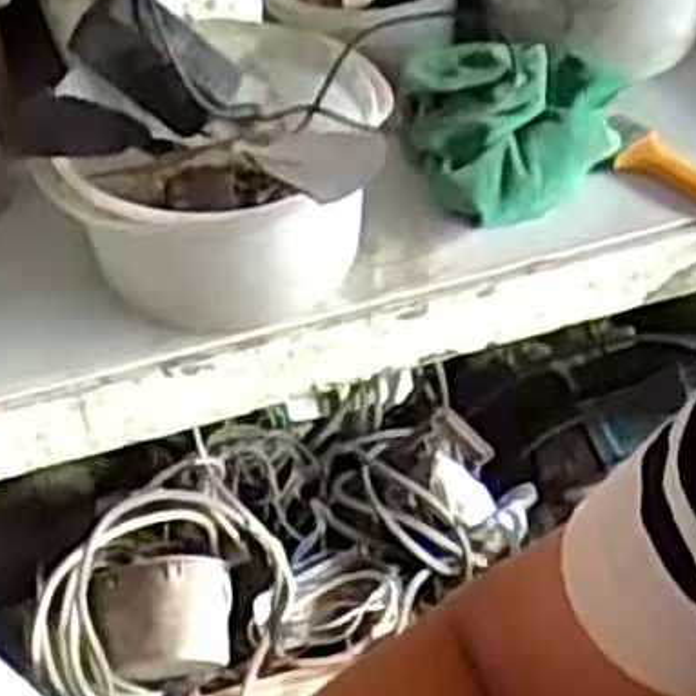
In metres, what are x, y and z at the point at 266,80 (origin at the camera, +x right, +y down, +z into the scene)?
(-0.047, -0.155, 0.813)

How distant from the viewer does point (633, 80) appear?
0.916m

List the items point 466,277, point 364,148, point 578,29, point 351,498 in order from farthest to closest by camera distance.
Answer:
point 351,498, point 578,29, point 466,277, point 364,148

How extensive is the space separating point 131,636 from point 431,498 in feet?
0.804

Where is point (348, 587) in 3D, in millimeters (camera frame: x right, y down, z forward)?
(0, 180, 992)

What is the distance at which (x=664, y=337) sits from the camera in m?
1.103

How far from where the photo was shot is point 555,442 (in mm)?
1042

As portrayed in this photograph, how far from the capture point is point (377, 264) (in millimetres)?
813

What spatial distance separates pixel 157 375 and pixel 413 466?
1.043 ft

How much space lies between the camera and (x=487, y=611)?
39.8cm

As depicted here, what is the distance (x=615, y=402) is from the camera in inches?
41.86

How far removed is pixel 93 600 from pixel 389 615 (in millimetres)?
209

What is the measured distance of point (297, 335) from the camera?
30.50 inches

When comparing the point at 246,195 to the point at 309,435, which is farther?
the point at 309,435

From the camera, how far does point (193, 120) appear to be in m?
0.800

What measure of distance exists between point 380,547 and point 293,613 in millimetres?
99

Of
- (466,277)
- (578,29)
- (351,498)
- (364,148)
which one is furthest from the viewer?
(351,498)

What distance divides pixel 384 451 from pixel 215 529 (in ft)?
0.542

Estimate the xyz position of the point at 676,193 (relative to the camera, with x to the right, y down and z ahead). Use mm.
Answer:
(207, -96, 846)

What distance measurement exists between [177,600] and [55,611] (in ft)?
0.266

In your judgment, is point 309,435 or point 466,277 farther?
point 309,435

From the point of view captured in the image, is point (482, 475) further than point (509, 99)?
Yes

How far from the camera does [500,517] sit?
99.9cm
